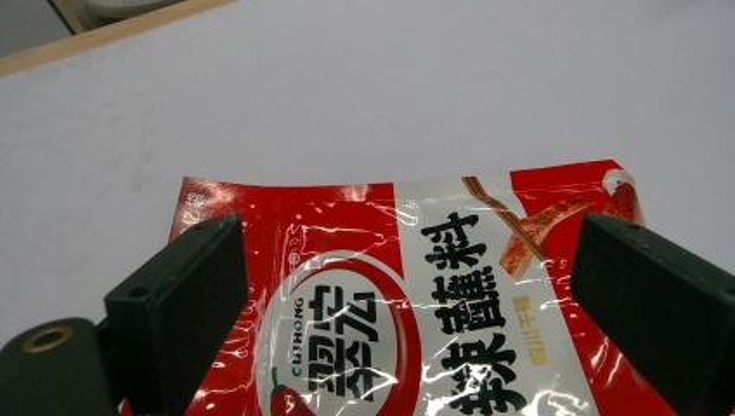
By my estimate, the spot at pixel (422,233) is 0.177 meters from the camera.
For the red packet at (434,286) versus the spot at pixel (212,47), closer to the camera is the red packet at (434,286).
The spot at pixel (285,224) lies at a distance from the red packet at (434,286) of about 0.074 meters.
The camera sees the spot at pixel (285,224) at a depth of 0.178 meters.
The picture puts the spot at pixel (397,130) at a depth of 0.229 meters.
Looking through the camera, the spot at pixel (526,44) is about 0.279 meters away.
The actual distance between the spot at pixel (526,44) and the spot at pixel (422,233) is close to 0.193 meters.
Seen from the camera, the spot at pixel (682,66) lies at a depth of 0.252 meters.
